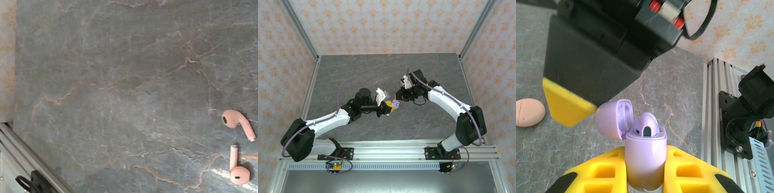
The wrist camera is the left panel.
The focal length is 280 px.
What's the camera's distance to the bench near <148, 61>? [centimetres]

30.8 centimetres

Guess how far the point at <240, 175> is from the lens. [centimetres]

21.3 centimetres

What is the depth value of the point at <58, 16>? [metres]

0.459 metres

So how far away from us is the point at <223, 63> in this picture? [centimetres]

23.6 centimetres

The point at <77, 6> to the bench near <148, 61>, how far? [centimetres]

16.6 centimetres

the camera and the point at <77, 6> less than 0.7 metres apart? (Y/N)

Y

